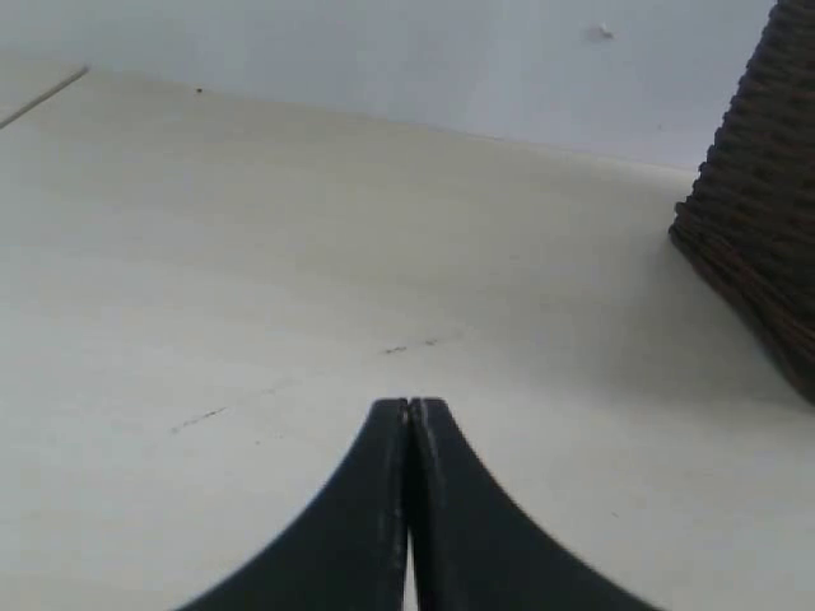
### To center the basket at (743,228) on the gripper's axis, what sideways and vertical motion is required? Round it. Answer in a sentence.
To center the basket at (743,228) on the tool axis, the gripper moves 25 cm right and 6 cm down.

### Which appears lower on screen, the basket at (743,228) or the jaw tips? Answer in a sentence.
In the 2D image, the jaw tips appear lower than the basket at (743,228).

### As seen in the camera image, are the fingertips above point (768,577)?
Yes.

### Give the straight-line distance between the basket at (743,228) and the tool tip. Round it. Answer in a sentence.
From the fingertips, the distance to the basket at (743,228) comes to 44 cm.

